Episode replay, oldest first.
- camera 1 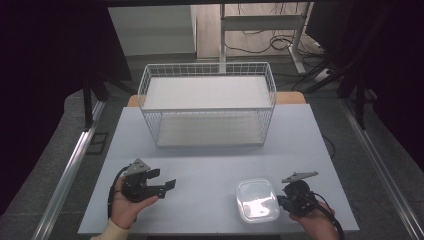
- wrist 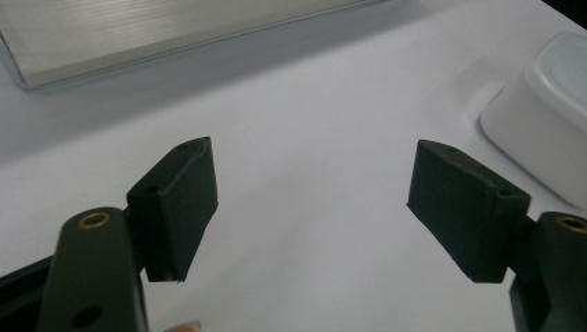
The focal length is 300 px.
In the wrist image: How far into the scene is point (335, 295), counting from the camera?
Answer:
16.5 centimetres.
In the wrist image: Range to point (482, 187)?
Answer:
7.7 centimetres.
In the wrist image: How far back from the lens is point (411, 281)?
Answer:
17.9 centimetres.
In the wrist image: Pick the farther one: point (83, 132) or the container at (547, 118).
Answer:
The container at (547, 118).
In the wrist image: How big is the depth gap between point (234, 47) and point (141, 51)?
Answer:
3.8 centimetres.
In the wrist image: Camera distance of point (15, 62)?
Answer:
18.0 centimetres.
